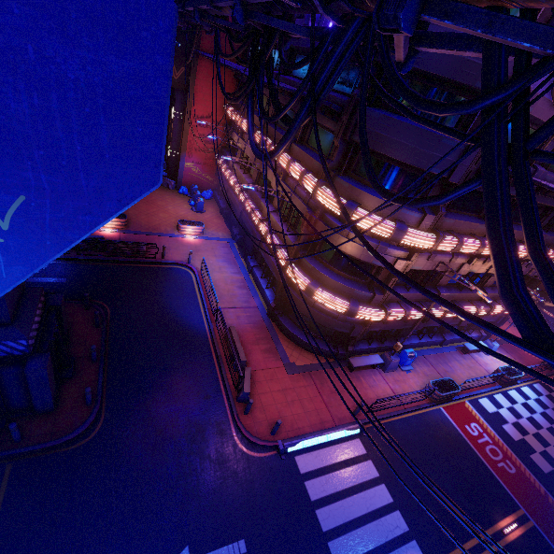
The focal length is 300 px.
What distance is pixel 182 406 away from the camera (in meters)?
13.6

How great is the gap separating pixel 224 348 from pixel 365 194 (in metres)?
10.9

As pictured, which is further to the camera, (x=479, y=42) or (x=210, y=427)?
(x=210, y=427)

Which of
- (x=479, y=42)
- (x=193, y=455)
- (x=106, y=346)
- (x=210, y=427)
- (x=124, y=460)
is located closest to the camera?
(x=479, y=42)

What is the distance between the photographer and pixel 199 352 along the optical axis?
53.5 ft

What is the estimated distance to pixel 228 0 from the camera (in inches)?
251

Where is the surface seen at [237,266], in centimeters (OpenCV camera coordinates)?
(-318, -80, 2400)

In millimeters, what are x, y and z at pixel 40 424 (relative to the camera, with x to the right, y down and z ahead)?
(-9015, 5634, 11134)

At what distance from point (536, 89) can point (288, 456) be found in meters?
14.5

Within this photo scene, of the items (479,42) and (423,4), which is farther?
(479,42)

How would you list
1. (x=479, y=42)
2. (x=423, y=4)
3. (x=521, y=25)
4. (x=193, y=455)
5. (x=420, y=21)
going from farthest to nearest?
1. (x=193, y=455)
2. (x=420, y=21)
3. (x=479, y=42)
4. (x=423, y=4)
5. (x=521, y=25)

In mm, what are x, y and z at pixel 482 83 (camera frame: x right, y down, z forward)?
(1929, -1815, 2874)

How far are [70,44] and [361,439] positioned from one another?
57.0 feet

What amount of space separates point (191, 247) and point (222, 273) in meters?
3.89

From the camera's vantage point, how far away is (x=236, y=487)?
38.4 feet

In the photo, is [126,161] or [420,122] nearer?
[420,122]

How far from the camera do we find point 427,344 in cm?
2285

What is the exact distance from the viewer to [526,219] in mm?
2659

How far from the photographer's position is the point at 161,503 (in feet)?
34.6

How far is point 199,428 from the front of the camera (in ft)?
42.9

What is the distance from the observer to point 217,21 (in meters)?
9.38

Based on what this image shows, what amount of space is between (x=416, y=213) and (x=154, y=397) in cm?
1448

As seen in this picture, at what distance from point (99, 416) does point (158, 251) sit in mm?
12815
